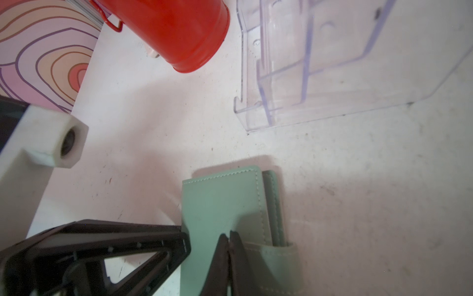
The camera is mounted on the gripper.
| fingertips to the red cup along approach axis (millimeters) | 122 |
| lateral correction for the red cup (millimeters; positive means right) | -38 |
